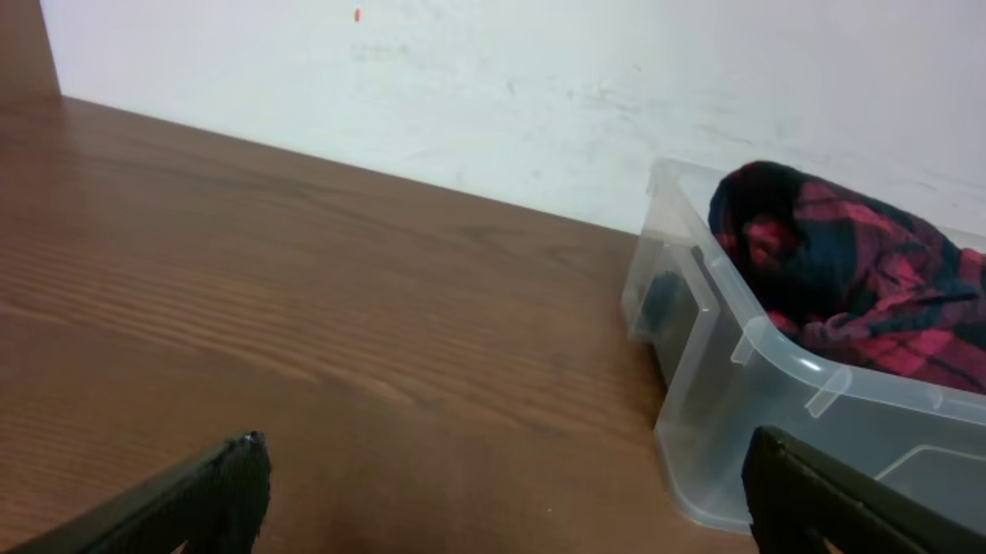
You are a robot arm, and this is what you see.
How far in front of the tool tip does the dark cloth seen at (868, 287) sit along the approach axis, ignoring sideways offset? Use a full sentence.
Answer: The along-axis distance from the fingertips to the dark cloth seen at (868, 287) works out to 5.5 inches.
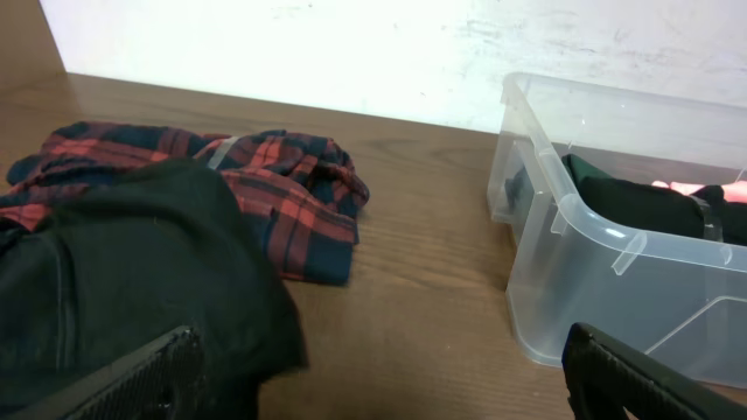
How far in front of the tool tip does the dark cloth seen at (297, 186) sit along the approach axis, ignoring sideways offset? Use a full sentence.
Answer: The along-axis distance from the fingertips to the dark cloth seen at (297, 186) works out to 8.6 inches.
